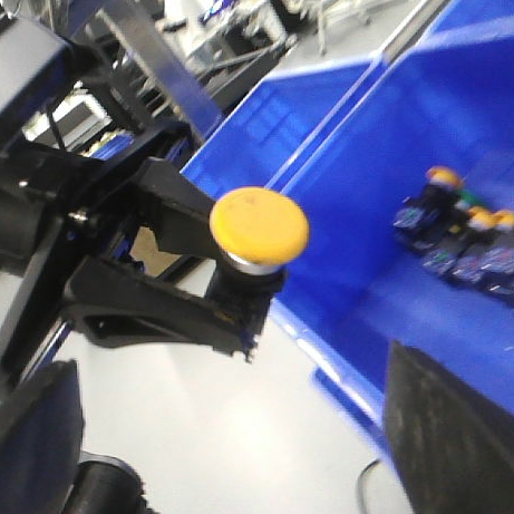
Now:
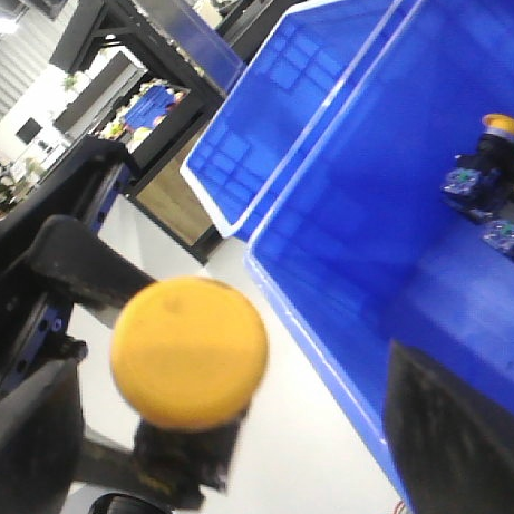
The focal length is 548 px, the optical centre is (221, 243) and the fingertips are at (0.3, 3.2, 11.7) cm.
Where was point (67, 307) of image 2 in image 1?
[133, 234]
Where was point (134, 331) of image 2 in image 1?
[228, 210]
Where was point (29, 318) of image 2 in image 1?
[117, 231]
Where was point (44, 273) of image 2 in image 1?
[146, 190]
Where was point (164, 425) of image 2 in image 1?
[248, 261]
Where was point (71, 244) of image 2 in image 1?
[163, 175]
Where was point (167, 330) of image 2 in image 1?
[248, 212]
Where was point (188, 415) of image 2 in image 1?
[264, 255]
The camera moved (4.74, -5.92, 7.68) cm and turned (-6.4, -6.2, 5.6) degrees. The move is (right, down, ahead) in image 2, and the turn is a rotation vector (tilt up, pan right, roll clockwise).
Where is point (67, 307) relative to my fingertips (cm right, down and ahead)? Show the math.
In image 1: (133, 234)
Lens distortion: small
Without the rotation = (133, 234) rotated by (6.4, 6.2, -5.6) degrees = (189, 179)
Disparity in y = 179 - 307 = -128 px
Pixels from centre = 179 - 243 = -64 px
Depth = (focal length * move down - pixels from centre * move ahead) / disparity = (548 * (-5.92) - (-64) * 7.68) / (-128) = (-3244.16 - (-491.52)) / (-128) = -2752.64 / (-128) = 21.5 cm
Right of the camera = (x - centre x) * depth / focal length = (67 - 221) * 21.5 / 548 = -6.0 cm
Down from the camera = (y - centre y) * depth / focal length = (307 - 243) * 21.5 / 548 = 2.5 cm
Offset = (right, down, depth) - fingertips = (-6.0, 2.5, 21.5) - (0.3, 3.2, 11.7) = (-6.3, -0.7, 9.8) cm
Between the fingers? no
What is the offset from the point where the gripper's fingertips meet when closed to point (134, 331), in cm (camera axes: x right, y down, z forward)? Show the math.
In image 1: (228, 210)
Lens distortion: small
Without the rotation = (228, 210) rotated by (6.4, 6.2, -5.6) degrees = (282, 144)
Disparity in y = 144 - 331 = -187 px
Pixels from centre = 144 - 243 = -99 px
Depth = (focal length * move down - pixels from centre * move ahead) / disparity = (548 * (-5.92) - (-99) * 7.68) / (-187) = (-3244.16 - (-760.32)) / (-187) = -2483.84 / (-187) = 13.3 cm
Right of the camera = (x - centre x) * depth / focal length = (134 - 221) * 13.3 / 548 = -2.1 cm
Down from the camera = (y - centre y) * depth / focal length = (331 - 243) * 13.3 / 548 = 2.1 cm
Offset = (right, down, depth) - fingertips = (-2.1, 2.1, 13.3) - (0.3, 3.2, 11.7) = (-2.4, -1.1, 1.6) cm
Between the fingers? no
